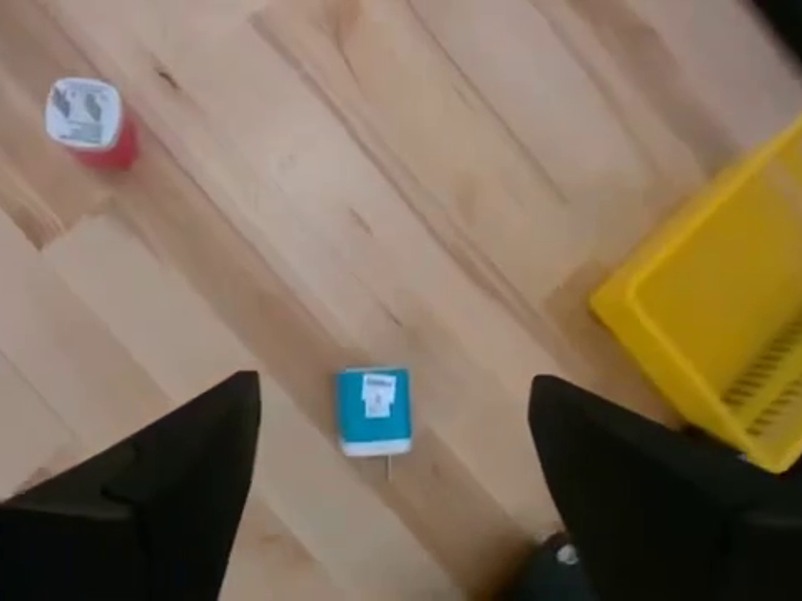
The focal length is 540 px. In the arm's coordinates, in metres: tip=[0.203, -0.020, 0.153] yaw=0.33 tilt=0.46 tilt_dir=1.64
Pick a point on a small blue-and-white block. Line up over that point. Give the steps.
Small blue-and-white block: pixel (373, 414)
Going straight down, the gripper lands at: (325, 367)
Offset right in the picture ≈ 0.018 m
Offset up in the picture ≈ -0.020 m
Picture right, in the arm's axes = (cos(yaw), sin(yaw)) = (cos(0.33), sin(0.33)) = (0.946, 0.324)
Picture up, in the arm's axes = (-sin(yaw), cos(yaw)) = (-0.324, 0.946)
Move = offset right × picture right + offset up × picture up = 0.018 × (0.946, 0.324) + (-0.020) × (-0.324, 0.946) = (0.024, -0.013) m
Target = tip + move = (0.203, -0.020) + (0.024, -0.013) = (0.227, -0.033) m
Length of the move = √(0.024² + (-0.013)²) = 0.027 m
Lined up already (within 0.02 m)? 0.027 ≥ 0.02, so no
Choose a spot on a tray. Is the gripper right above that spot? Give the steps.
Tray: pixel (747, 318)
Going straight down, the gripper lands at: (325, 367)
Offset right in the picture ≈ 0.247 m
Offset up in the picture ≈ 0.027 m
Picture right, in the arm's axes = (cos(yaw), sin(yaw)) = (cos(0.33), sin(0.33)) = (0.946, 0.324)
Picture up, in the arm's axes = (-sin(yaw), cos(yaw)) = (-0.324, 0.946)
Move = offset right × picture right + offset up × picture up = 0.247 × (0.946, 0.324) + 0.027 × (-0.324, 0.946) = (0.225, 0.106) m
Target = tip + move = (0.203, -0.020) + (0.225, 0.106) = (0.428, 0.086) m
Length of the move = √(0.225² + 0.106²) = 0.249 m
Lined up (within 0.02 m)? 0.249 ≥ 0.02, so no
